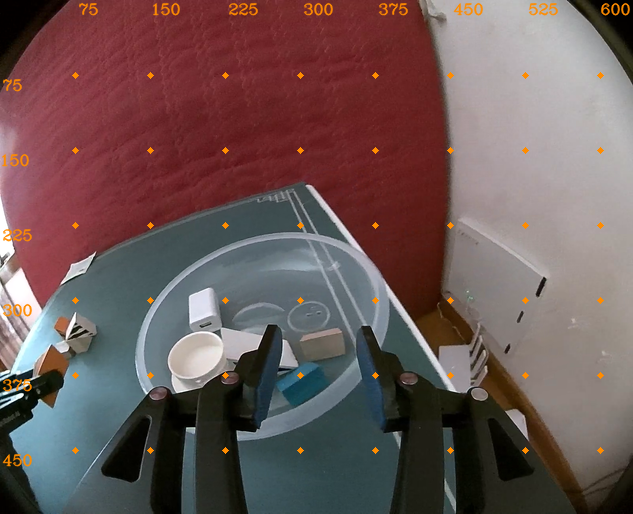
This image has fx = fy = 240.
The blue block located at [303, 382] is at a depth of 14.1 centimeters.
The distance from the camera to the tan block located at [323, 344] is 17.3 centimeters.
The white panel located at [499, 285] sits 61.5 centimeters from the camera.
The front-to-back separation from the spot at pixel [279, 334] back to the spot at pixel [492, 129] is 35.1 centimeters.
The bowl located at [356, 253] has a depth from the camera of 22.3 centimeters.
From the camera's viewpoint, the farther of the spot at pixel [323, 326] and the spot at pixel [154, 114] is the spot at pixel [154, 114].
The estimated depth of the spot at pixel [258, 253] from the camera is 27.7 centimeters.
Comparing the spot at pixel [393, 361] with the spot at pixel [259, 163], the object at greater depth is the spot at pixel [259, 163].
